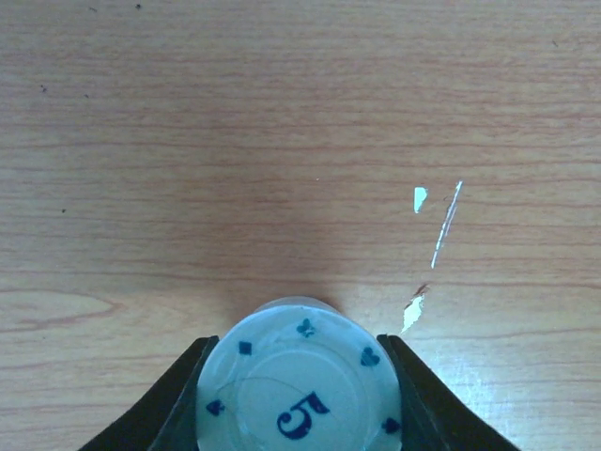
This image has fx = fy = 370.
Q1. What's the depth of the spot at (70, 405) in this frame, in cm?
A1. about 12.2 cm

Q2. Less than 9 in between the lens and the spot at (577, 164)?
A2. yes

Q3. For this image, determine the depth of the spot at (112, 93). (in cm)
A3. about 10.9 cm

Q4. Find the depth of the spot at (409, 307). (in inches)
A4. about 4.9 in

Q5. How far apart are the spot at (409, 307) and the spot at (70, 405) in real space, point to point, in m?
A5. about 0.119 m

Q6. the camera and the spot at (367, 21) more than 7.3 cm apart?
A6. yes

